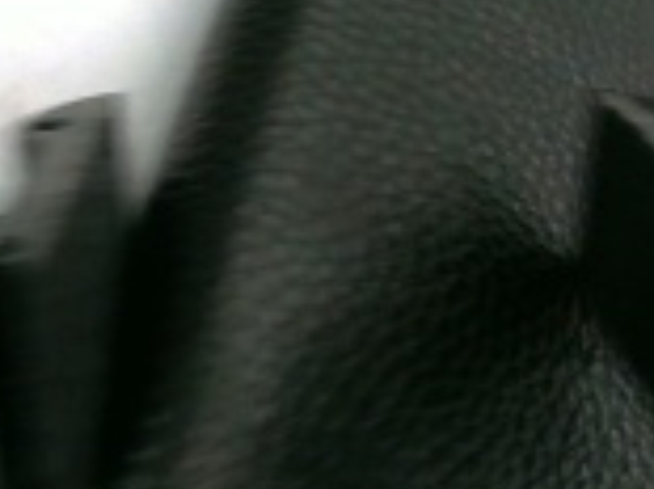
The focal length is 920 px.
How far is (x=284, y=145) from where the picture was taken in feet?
0.339

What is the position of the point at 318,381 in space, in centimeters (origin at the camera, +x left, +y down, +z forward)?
(0.1, 1.4, 9.5)

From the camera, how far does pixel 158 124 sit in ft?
0.338

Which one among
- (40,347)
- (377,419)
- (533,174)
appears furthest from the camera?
(533,174)

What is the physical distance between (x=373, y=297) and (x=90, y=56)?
0.048 metres

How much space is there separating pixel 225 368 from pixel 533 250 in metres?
0.042

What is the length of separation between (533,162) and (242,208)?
0.042 metres

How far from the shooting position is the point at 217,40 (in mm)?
115

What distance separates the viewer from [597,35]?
0.137 meters

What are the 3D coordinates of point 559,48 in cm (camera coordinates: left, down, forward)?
(-3.3, -2.8, 13.2)

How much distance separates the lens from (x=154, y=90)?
110mm

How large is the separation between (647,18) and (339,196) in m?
0.070

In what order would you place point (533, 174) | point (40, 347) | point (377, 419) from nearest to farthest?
point (40, 347) → point (377, 419) → point (533, 174)

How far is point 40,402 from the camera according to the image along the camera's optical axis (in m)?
0.072

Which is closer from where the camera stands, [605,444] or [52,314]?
[52,314]

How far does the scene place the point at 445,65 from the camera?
0.120 meters

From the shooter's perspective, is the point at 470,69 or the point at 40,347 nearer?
the point at 40,347

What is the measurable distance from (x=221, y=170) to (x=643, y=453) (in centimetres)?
5.7

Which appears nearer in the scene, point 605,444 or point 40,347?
point 40,347

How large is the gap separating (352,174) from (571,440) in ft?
0.126

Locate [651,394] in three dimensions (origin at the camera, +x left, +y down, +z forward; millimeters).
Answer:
(-33, 15, 95)

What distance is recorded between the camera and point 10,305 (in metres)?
0.070

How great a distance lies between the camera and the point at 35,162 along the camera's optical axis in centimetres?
8.4
